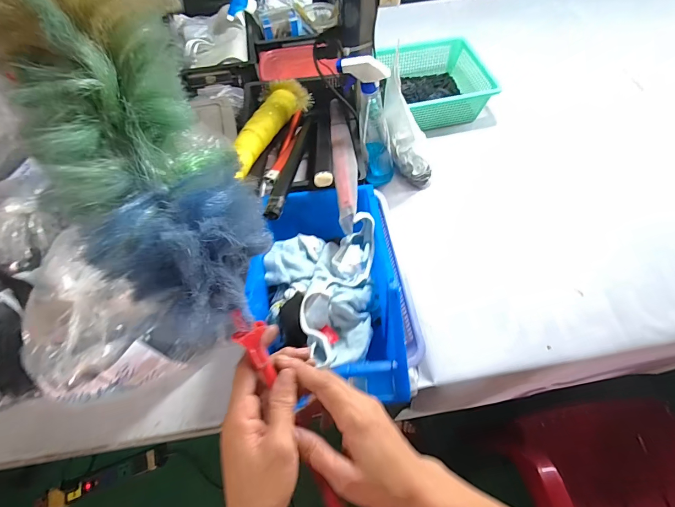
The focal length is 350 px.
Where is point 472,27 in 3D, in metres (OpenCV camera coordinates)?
(0.526, -0.879, 1.382)

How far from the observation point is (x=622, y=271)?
2.254 feet

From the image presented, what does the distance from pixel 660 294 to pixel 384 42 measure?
127.3 cm

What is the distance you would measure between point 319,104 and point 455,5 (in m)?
0.81

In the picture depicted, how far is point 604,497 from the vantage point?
0.82 m

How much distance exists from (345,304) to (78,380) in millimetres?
382

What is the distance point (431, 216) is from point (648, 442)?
76.0cm

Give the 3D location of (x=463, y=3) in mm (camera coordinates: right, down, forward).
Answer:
(454, -906, 1282)

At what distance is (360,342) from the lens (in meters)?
0.48

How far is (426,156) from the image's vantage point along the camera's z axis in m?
0.94

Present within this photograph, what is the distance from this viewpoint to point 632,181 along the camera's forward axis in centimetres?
110.6

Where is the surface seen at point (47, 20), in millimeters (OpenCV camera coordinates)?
(-191, -153, 224)

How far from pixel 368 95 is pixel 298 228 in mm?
285

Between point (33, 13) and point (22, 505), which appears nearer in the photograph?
point (33, 13)

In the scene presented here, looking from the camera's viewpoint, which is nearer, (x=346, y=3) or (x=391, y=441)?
(x=391, y=441)

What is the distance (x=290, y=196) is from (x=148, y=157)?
1.224ft

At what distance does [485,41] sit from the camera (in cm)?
137.9

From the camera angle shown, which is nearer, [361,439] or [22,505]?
[361,439]

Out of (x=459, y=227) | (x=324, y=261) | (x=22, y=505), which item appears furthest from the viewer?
(x=22, y=505)

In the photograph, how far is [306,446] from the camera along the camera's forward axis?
0.26 meters

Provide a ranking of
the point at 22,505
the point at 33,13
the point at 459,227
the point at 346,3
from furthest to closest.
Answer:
the point at 22,505
the point at 459,227
the point at 346,3
the point at 33,13

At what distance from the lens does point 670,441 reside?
2.858 ft

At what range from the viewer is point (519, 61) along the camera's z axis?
1345 mm
